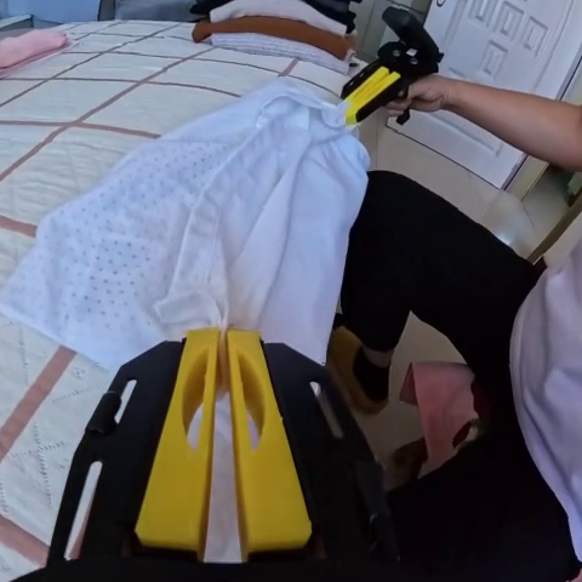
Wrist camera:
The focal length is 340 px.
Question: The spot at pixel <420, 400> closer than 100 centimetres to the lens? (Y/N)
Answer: Y

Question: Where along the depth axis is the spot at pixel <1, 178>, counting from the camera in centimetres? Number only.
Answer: 25.3

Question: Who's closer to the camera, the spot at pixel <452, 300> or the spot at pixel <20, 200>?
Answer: spot at pixel <20, 200>

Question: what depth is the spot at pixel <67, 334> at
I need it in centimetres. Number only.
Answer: 17.6

